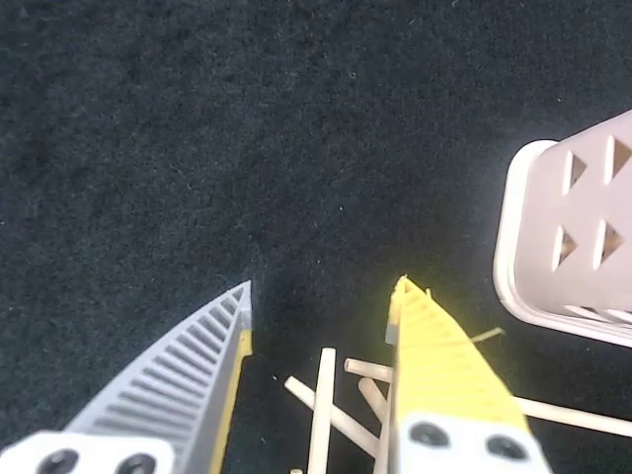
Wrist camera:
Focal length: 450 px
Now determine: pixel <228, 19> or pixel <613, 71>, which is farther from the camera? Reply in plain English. Pixel <613, 71> is deeper.
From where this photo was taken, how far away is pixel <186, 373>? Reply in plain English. The camera is 99 millimetres from pixel <186, 373>.
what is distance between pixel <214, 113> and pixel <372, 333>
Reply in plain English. The distance is about 95 millimetres.
